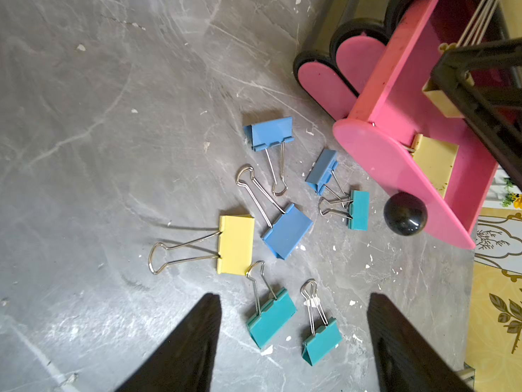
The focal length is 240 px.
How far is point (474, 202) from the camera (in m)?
0.23
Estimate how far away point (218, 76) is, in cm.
23.1
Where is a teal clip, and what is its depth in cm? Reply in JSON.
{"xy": [273, 314], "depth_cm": 24.5}
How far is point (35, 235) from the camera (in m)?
0.16
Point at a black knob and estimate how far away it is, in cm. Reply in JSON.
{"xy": [406, 215], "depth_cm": 17.3}
